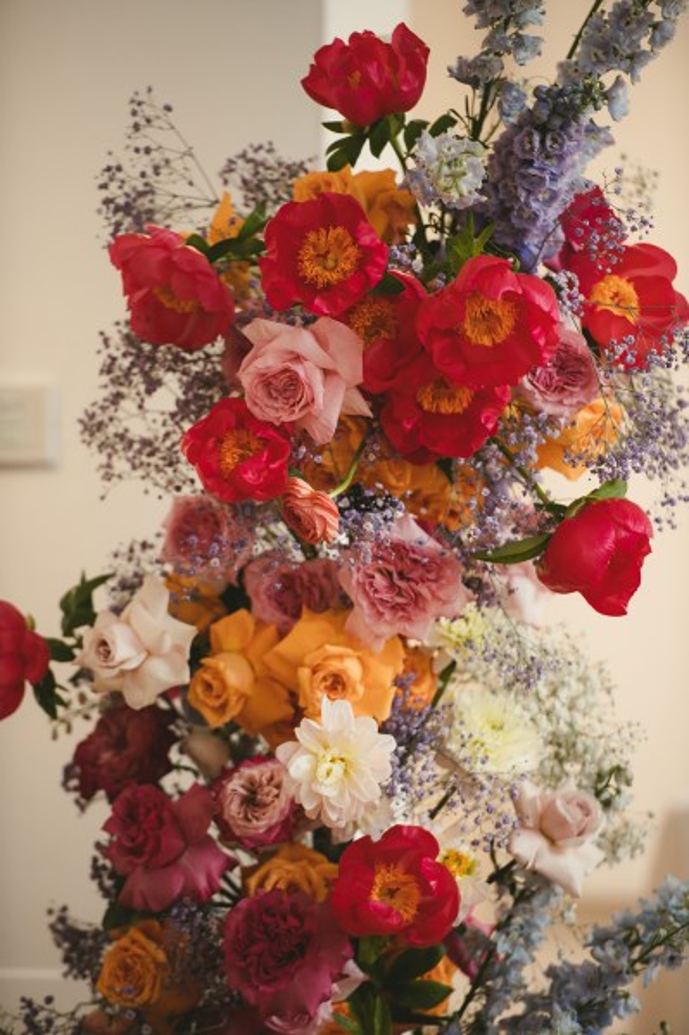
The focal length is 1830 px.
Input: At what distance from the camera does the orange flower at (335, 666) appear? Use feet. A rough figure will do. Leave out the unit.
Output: 4
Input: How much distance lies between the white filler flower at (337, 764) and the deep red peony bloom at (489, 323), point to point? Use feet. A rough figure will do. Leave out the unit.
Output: 1
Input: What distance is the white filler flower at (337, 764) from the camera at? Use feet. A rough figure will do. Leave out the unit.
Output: 4
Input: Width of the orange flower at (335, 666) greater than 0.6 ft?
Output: No
